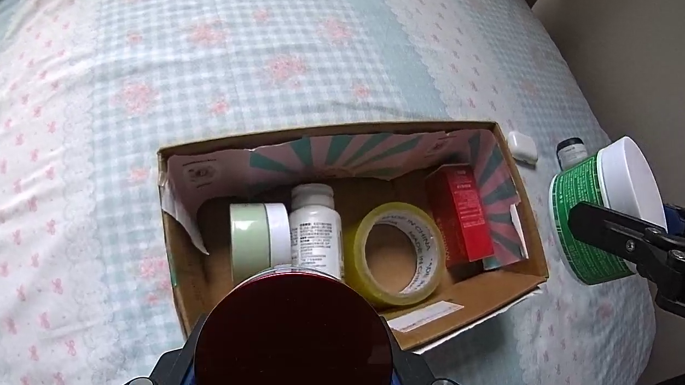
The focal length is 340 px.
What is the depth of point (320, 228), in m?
0.288
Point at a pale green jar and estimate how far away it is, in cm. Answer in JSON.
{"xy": [251, 233], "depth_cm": 25.7}
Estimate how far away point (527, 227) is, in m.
0.281
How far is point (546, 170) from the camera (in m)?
0.423
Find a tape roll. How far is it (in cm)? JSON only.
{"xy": [395, 247], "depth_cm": 34.6}
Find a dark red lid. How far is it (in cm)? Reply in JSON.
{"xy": [294, 362], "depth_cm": 8.7}
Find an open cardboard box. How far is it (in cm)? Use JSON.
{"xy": [474, 324], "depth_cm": 23.7}
